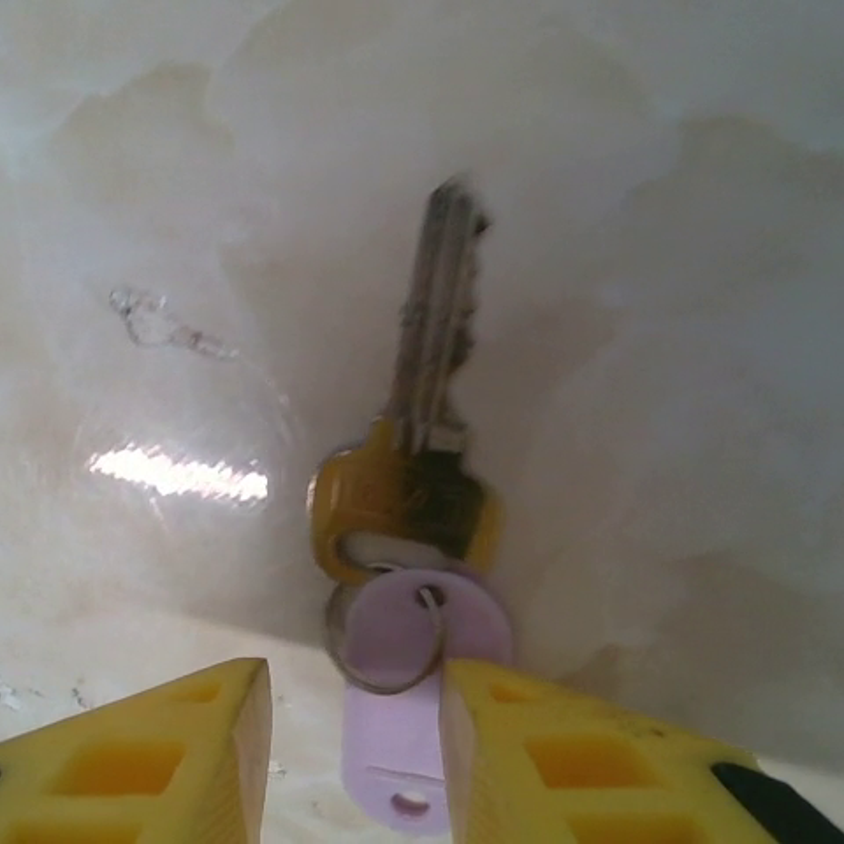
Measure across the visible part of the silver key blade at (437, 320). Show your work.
Physical size ≈ 3.2 cm
Edge pixels: (424, 448), (452, 179)
Apparent size = √((452 - 424)² + (448 - 179)²) = 270 px
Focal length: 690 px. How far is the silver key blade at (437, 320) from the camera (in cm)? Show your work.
Distance = focal length × physical size / apparent size = 690 × 3.2 / 270 = 8.2 cm
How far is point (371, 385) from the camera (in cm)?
8.7
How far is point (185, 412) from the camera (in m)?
0.09
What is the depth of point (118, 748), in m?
0.07
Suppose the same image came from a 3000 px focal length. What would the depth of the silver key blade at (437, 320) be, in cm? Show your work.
Distance = focal length × physical size / apparent size = 3000 × 3.2 / 270 = 35.6 cm
